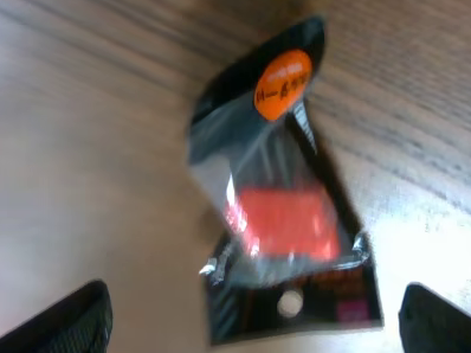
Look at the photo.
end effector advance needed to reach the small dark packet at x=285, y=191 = 5.3 cm
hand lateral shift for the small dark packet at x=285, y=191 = right 1.1 cm
